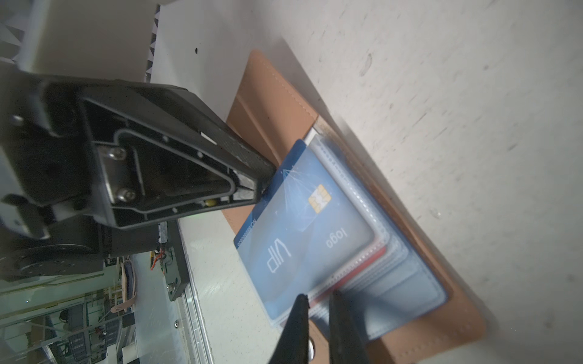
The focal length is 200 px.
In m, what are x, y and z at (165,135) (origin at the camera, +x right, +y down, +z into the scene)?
(-0.065, -0.024, 0.099)

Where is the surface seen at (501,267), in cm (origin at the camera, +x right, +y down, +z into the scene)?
(6.1, 2.2, 6.1)

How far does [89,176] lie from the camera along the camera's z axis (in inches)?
3.94

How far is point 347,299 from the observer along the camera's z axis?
0.300ft

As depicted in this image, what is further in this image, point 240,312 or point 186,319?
point 186,319

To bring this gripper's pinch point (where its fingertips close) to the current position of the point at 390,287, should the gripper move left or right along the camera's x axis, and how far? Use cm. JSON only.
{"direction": "right", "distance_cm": 3.6}

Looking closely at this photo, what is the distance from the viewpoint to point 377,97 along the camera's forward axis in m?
0.08

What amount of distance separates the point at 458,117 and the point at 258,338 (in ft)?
0.57

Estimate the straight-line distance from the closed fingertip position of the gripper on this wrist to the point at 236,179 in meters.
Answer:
0.07

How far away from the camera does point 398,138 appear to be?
7.8cm

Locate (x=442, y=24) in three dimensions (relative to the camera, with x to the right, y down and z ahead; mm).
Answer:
(47, -51, 67)

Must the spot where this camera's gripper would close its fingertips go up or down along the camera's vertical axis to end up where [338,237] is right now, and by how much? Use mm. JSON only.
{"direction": "up", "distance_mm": 30}

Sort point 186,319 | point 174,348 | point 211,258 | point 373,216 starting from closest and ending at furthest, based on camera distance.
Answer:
point 373,216 < point 211,258 < point 186,319 < point 174,348

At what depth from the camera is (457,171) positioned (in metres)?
0.07

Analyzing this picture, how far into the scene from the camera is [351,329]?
0.07 m

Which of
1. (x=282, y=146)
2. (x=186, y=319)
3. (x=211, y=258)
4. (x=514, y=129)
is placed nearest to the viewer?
(x=514, y=129)

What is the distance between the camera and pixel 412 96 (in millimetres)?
74

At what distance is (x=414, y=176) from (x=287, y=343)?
70mm

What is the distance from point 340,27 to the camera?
92 mm

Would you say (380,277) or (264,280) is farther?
(264,280)

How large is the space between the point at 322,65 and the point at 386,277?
94mm

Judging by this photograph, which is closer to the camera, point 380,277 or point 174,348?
point 380,277

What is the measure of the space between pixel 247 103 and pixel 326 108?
58 mm

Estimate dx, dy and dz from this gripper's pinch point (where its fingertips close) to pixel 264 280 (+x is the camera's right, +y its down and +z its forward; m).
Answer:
(-0.021, 0.001, 0.026)

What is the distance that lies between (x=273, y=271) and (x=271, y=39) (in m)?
0.13

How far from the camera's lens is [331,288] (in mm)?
95

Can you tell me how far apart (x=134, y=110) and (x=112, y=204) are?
4.6 centimetres
